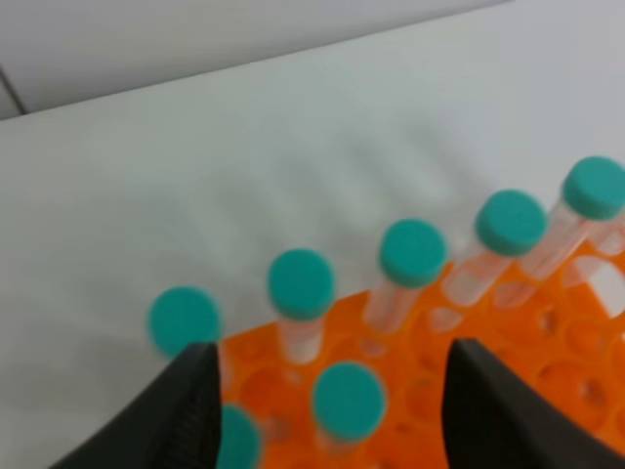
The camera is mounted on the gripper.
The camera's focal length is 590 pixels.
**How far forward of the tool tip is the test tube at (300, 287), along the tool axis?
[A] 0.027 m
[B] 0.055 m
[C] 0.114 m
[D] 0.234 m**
[B]

